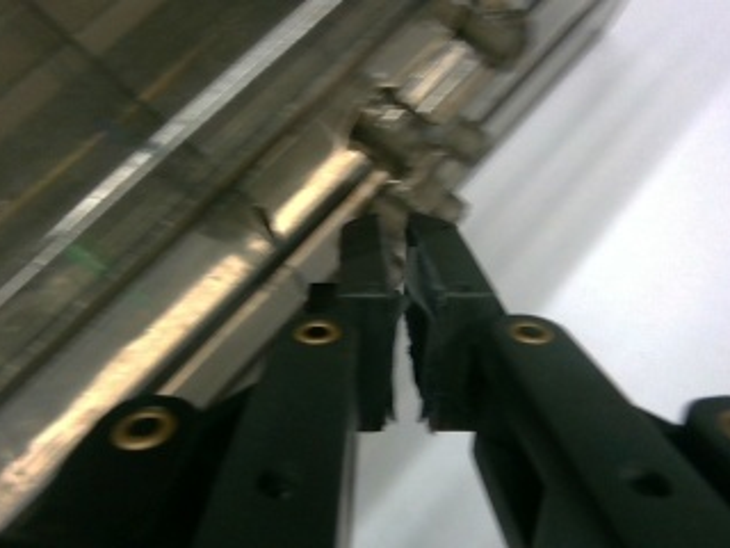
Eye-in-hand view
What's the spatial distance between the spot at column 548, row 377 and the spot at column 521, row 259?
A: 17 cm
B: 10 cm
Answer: B
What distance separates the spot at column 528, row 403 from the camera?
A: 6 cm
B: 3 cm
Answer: A
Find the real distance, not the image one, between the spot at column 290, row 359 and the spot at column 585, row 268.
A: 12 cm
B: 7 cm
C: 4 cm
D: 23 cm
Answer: A
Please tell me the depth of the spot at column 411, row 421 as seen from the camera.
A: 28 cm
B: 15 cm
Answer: B
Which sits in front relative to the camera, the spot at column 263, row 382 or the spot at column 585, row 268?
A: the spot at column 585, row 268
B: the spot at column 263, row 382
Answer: B
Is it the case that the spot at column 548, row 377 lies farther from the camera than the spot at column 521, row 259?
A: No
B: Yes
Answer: A
